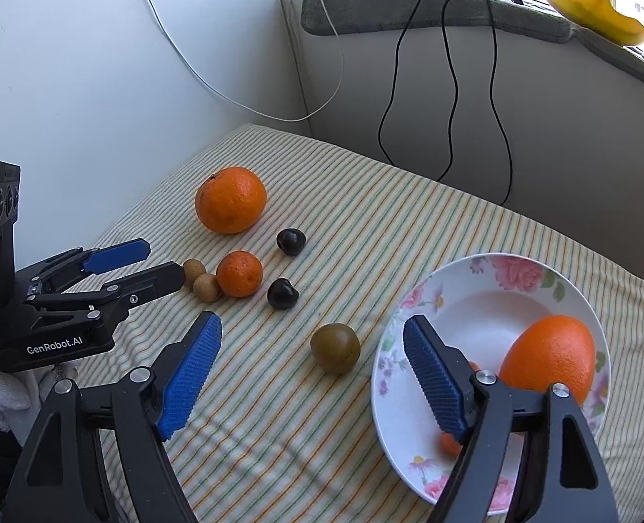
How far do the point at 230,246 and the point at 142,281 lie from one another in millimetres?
136

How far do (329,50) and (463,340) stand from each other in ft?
1.505

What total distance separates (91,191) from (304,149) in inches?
11.66

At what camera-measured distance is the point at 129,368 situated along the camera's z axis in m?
0.200

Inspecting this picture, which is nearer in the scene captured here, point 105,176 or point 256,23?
point 105,176

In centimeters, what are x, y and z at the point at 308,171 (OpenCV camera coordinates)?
(-1.5, -10.3, 32.1)

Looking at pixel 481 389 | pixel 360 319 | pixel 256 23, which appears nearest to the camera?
pixel 481 389

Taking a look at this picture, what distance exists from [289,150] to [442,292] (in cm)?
26.6

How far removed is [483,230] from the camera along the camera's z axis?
23.5cm

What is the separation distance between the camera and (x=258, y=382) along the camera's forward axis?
0.188 m

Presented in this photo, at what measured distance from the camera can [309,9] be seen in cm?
33.6

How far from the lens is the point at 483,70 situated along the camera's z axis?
26.4 centimetres

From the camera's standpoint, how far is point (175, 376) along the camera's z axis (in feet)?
0.236

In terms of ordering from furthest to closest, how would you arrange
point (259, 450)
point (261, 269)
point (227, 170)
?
point (227, 170)
point (261, 269)
point (259, 450)

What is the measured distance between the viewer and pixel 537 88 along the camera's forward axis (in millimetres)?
237

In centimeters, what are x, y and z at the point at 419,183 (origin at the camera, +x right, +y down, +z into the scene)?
(10.2, -7.9, 28.2)

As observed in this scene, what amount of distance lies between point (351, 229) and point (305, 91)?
1.263ft

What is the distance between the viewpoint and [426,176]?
0.450 metres

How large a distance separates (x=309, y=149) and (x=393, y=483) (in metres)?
0.354

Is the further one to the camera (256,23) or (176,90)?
(256,23)

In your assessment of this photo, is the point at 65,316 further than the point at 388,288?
No

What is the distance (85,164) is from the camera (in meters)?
0.264

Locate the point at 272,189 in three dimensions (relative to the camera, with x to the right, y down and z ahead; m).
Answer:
(-0.054, -0.080, 0.311)
